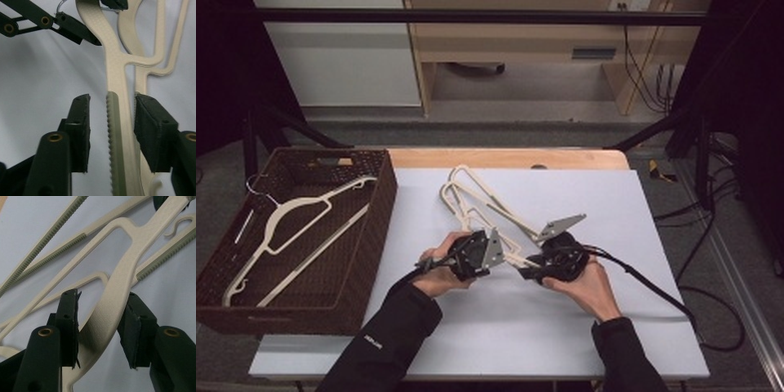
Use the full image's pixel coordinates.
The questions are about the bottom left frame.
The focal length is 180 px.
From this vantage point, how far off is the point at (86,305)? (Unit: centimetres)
It's about 17 centimetres away.
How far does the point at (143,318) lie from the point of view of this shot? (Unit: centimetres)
8 centimetres, roughly.
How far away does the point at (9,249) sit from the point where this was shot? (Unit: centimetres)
Looks like 26 centimetres.
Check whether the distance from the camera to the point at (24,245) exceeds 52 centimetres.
no
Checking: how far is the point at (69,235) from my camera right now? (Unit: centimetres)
Estimated at 21 centimetres.
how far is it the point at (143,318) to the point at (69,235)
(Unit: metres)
I'd say 0.17 metres.
